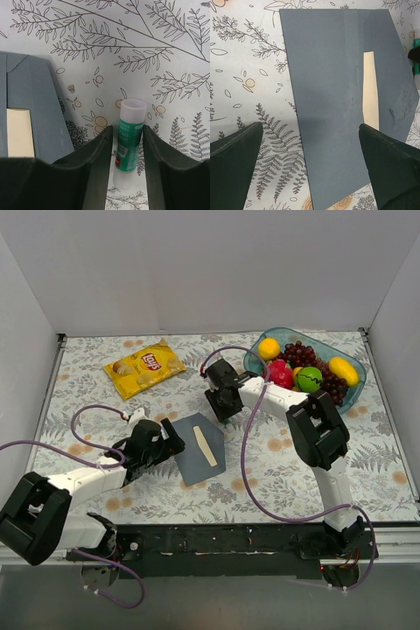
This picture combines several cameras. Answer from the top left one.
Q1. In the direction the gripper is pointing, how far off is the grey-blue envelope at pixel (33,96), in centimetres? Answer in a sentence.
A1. Counting only the direction the gripper points, the grey-blue envelope at pixel (33,96) is ahead of the jaw tips by 1.4 cm.

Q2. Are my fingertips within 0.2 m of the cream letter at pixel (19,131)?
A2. Yep.

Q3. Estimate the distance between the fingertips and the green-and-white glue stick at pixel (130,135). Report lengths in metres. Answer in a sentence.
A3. The distance from the fingertips to the green-and-white glue stick at pixel (130,135) is 0.011 m.

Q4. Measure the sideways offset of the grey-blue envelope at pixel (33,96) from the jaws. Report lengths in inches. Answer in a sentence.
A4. To be in line with the grey-blue envelope at pixel (33,96), the fingertips should slide 3.0 in left.

